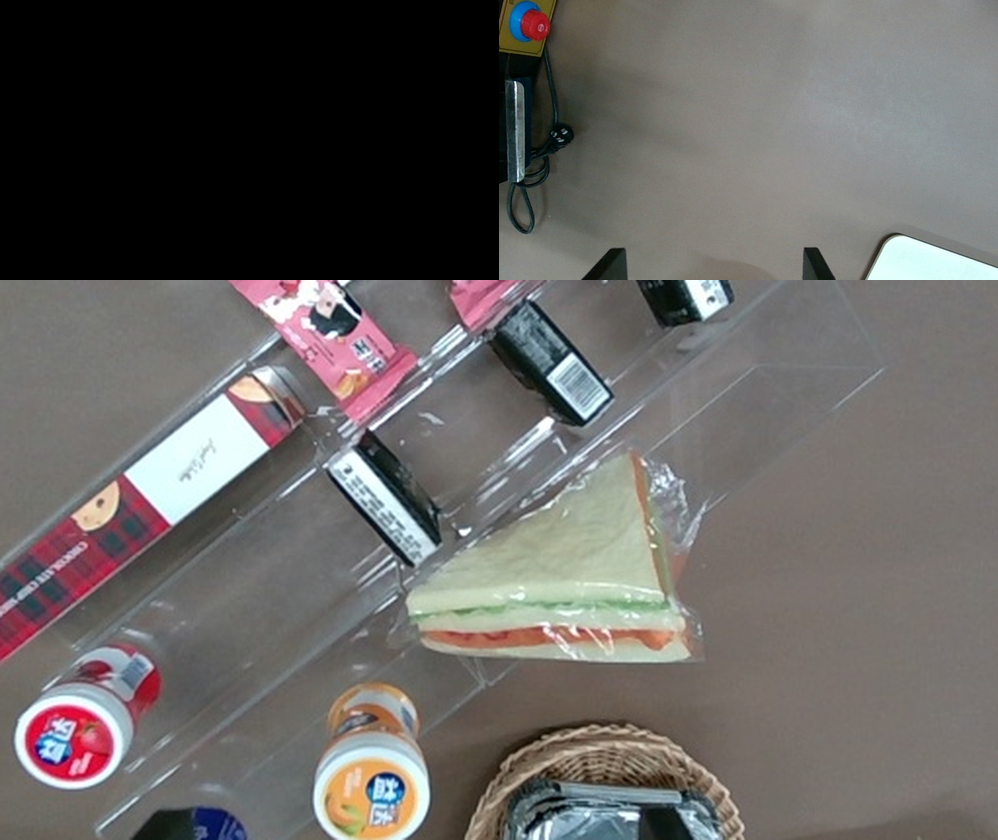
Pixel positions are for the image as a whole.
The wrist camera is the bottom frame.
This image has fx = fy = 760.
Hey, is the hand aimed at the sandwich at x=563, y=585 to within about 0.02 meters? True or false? false
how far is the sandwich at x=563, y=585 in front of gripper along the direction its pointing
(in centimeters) 19.2 centimeters in the pointing direction.
